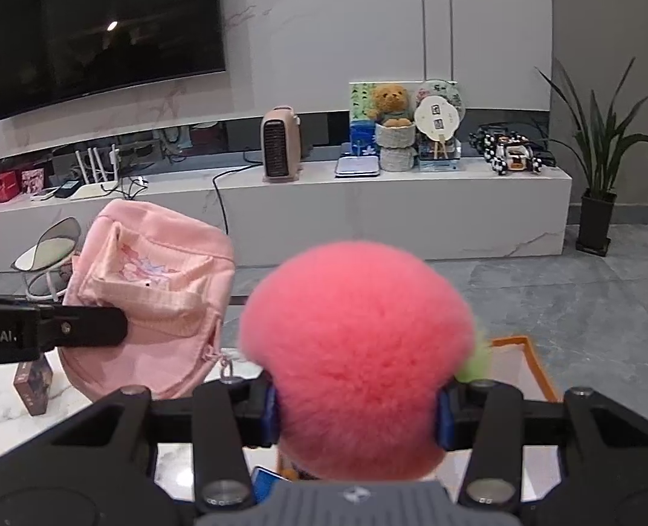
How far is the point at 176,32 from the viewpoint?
4.673 feet

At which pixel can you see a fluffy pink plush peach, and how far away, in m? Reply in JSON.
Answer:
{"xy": [360, 349], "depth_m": 0.102}

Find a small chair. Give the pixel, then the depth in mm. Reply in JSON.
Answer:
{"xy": [46, 252], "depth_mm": 1427}

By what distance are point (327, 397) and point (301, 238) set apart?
1494mm

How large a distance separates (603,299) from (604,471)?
1.480 metres

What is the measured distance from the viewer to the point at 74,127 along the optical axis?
173.2 centimetres

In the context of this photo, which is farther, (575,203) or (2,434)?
(575,203)

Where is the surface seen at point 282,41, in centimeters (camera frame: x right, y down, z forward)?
(-16.3, -80.9, 152.0)

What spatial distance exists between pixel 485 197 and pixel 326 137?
2.150 ft

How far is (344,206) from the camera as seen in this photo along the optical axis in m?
1.519

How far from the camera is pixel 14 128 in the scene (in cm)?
175.0

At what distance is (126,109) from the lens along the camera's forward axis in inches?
66.33

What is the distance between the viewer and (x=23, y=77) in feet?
4.993

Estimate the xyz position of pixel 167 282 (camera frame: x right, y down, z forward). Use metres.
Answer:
(-0.081, 0.010, 0.227)

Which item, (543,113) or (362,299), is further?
(543,113)

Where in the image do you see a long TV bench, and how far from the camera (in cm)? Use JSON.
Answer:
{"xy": [306, 209], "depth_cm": 153.7}

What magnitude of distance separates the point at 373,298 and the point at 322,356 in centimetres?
1.8

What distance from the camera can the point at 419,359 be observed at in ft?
0.334

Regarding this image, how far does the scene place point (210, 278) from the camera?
24.6cm

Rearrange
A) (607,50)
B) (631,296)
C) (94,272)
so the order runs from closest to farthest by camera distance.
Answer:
(94,272)
(631,296)
(607,50)
